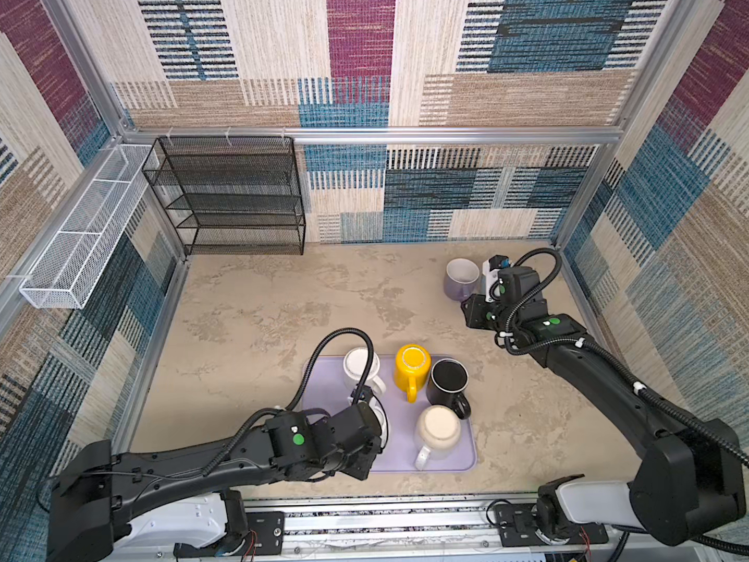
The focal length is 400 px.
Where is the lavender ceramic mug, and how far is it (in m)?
(462, 275), 1.106 m
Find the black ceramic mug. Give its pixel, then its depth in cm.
(449, 377), 84.8 cm
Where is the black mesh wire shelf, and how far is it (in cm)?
(222, 195), 112.6 cm
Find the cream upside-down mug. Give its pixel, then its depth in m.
(439, 427), 0.788 m
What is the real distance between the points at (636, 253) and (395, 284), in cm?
59.2
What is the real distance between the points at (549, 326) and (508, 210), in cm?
67.1
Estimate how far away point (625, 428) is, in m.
0.483
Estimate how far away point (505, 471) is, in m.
0.820
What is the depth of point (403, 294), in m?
1.115
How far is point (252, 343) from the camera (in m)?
1.017
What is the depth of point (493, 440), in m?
0.863
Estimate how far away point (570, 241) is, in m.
1.224
